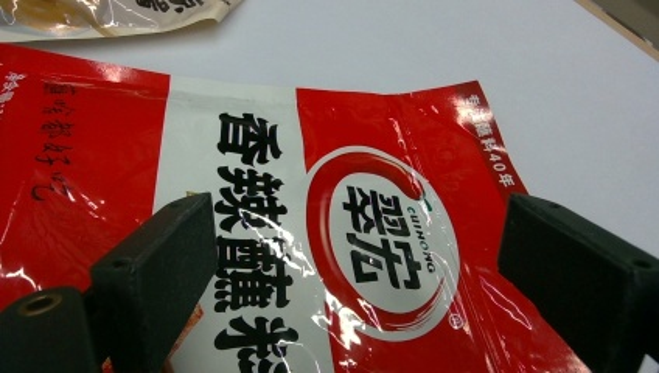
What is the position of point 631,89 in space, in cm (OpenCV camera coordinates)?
(23.5, -7.5, 26.0)

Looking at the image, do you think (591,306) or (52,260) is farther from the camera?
(52,260)

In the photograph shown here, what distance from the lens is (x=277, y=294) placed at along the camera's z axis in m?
0.115

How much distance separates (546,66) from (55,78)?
0.292m

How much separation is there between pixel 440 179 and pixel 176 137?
0.379ft

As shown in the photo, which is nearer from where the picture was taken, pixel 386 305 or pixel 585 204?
pixel 386 305

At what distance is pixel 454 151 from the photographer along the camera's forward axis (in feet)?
0.550

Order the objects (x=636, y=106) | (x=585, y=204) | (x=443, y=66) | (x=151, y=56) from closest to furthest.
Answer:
(x=151, y=56) < (x=585, y=204) < (x=443, y=66) < (x=636, y=106)

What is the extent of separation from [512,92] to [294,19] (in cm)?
14.6

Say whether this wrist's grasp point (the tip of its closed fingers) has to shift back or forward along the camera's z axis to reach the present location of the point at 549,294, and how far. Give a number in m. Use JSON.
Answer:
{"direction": "back", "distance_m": 0.034}

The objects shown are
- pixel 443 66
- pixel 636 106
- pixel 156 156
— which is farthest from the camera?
pixel 636 106

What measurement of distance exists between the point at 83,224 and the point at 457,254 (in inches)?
5.21

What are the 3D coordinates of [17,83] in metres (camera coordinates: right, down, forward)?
(-0.109, -0.036, 0.118)

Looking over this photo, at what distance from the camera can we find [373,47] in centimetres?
20.5

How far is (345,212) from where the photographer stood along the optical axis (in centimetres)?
13.9

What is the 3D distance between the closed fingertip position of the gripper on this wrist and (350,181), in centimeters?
3.7

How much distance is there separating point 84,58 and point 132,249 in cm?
13.2

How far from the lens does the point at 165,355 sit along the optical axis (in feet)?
0.218

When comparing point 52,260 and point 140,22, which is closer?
point 52,260

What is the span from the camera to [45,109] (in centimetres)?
11.2

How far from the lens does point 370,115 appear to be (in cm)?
17.3

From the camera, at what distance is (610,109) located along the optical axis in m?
0.238

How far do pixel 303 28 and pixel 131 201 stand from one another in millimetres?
141

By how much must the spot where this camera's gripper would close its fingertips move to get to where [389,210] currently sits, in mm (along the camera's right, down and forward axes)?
(17, 4, 33)

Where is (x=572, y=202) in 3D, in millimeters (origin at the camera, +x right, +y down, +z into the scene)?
(132, 9, 182)

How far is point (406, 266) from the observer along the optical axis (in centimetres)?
13.2

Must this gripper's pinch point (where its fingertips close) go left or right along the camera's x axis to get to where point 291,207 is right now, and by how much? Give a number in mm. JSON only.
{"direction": "left", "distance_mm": 24}
